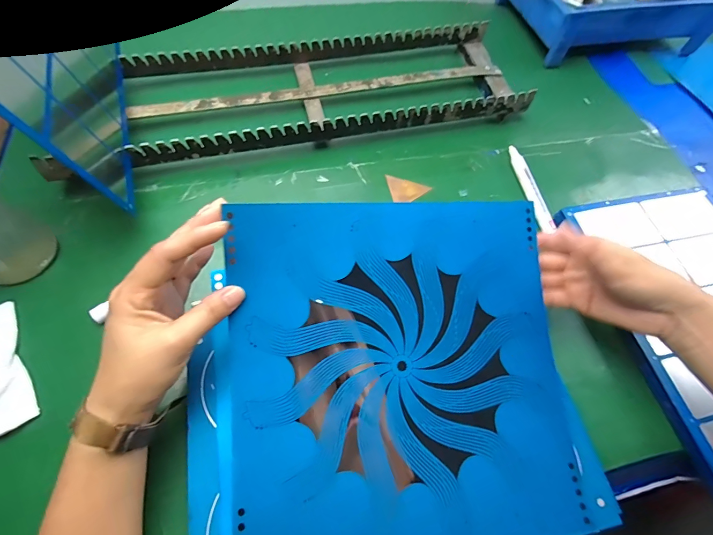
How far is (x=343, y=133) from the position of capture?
0.438 m

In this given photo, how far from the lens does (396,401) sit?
0.924 ft

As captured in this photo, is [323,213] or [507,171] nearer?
[323,213]

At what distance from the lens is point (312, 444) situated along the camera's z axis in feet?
0.879

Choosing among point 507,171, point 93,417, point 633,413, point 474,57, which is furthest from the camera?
point 474,57

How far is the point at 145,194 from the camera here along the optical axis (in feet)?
1.363

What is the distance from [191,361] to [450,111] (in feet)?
1.317

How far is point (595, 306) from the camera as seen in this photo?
31.6cm

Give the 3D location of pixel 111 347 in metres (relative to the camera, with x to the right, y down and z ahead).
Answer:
(-0.155, 0.050, 0.231)

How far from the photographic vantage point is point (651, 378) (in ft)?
1.102

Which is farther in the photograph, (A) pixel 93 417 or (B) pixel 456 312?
(B) pixel 456 312

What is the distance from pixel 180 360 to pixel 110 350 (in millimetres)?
42

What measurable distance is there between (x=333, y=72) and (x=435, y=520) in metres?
0.553

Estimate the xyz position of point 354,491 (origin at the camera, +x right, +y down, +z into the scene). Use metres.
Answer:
(-0.002, 0.160, 0.262)

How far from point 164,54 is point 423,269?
0.435 meters

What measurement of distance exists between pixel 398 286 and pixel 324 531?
18.1 cm

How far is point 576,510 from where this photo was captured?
0.270 meters

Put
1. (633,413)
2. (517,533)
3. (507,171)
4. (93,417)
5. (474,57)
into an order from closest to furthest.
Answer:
(93,417) < (517,533) < (633,413) < (507,171) < (474,57)

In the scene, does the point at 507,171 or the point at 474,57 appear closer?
the point at 507,171

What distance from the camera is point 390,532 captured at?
0.256 metres

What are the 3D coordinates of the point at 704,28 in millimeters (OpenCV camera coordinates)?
(541, -371, 570)

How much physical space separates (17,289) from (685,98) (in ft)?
2.903

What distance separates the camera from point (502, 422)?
28.7 cm
